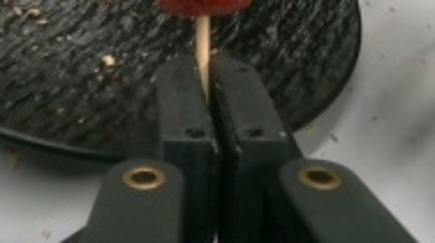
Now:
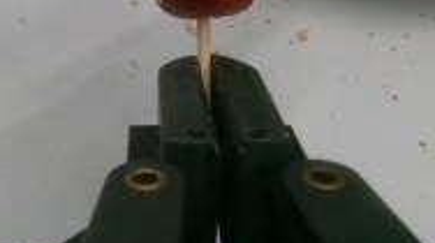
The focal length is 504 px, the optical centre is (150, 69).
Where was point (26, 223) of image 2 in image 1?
out of view
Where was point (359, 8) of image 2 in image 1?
[49, 194]
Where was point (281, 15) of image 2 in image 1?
out of view
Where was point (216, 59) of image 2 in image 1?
on the gripper
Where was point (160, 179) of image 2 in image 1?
on the gripper
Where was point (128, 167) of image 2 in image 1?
on the gripper
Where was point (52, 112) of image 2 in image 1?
out of view
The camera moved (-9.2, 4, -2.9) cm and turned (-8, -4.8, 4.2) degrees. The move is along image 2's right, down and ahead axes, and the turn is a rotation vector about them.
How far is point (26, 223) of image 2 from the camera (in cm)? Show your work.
In image 1: out of view, so can't triangulate
Depth by eye: about 12.8 cm
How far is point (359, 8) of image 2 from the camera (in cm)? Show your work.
In image 1: (49, 194)
Lens distortion: small
With the camera's turn undone = (49, 194) rotated by (8, 4.8, -4.2) degrees = (101, 126)
Disparity in x = 101 - 359 = -258 px
Pixels from centre = 101 - 150 = -49 px
Depth = (focal length * move right - pixels from centre * move ahead) / disparity = (504 * (-9.2) - (-49) * (-2.9)) / (-258) = (-4636.8 - 142.1) / (-258) = -4778.9 / (-258) = 18.5 cm
